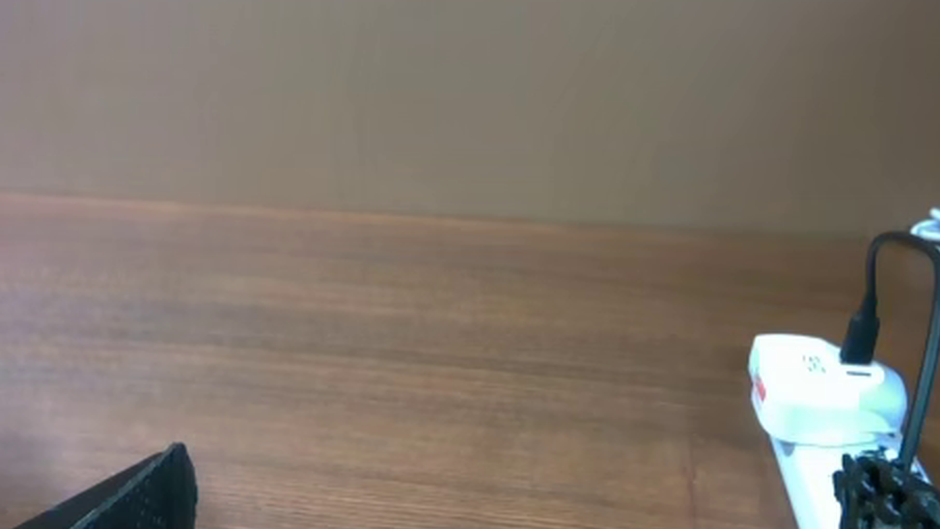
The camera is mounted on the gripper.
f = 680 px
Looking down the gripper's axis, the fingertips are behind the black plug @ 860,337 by 219 millimetres.
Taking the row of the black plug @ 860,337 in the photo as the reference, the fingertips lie below it.
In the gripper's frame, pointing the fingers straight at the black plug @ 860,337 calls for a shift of 171 millimetres right and 115 millimetres down.
